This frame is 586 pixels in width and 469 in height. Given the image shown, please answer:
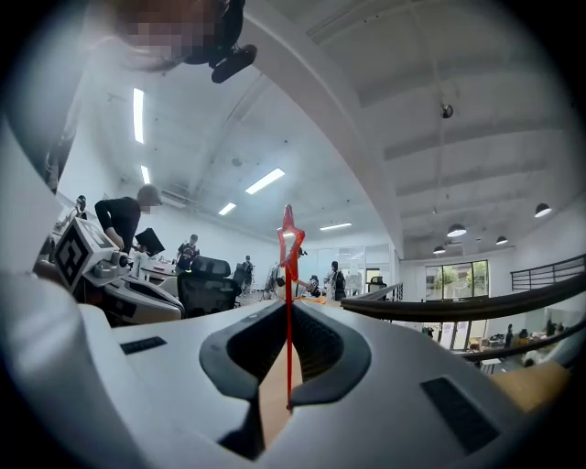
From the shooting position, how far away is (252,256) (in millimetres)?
6946

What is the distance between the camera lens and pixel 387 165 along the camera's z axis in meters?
2.943

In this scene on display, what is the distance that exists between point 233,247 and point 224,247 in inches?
16.11

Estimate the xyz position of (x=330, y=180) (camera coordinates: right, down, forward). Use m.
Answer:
(1.201, -1.541, 3.978)

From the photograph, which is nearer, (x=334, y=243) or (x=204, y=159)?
(x=204, y=159)

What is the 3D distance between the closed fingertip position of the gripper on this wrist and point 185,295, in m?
1.303

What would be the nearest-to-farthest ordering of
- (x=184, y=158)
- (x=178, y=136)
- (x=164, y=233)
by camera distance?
1. (x=178, y=136)
2. (x=184, y=158)
3. (x=164, y=233)

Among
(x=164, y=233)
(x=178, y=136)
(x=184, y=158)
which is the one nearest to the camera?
(x=178, y=136)

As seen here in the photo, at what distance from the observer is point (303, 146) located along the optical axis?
2912mm

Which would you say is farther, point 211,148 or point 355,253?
point 355,253

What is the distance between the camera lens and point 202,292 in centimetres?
103.8

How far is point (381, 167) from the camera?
10.041 ft

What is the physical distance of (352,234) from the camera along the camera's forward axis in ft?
19.100

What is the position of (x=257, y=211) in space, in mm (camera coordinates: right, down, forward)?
(-1656, -982, 6545)

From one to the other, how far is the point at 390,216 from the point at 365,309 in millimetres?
2373

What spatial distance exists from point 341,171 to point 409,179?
2.065 meters

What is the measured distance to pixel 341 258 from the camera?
18.758 feet

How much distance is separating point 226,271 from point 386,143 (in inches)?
150.85

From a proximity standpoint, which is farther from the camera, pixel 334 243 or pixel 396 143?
pixel 334 243

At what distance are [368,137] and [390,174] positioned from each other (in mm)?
1438

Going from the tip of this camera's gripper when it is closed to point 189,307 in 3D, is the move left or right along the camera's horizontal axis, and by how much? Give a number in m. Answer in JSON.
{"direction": "left", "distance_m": 0.862}

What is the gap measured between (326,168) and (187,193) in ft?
17.396

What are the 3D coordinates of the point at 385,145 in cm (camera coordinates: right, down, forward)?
(213.5, -195.2, 245.2)

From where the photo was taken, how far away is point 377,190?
163.5cm

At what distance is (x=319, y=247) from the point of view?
21.437 ft

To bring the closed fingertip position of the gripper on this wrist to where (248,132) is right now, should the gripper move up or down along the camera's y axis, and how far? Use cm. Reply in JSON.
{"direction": "up", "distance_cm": 225.4}

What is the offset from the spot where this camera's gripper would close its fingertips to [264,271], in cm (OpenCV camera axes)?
(-149.0, 214.1, 710.9)
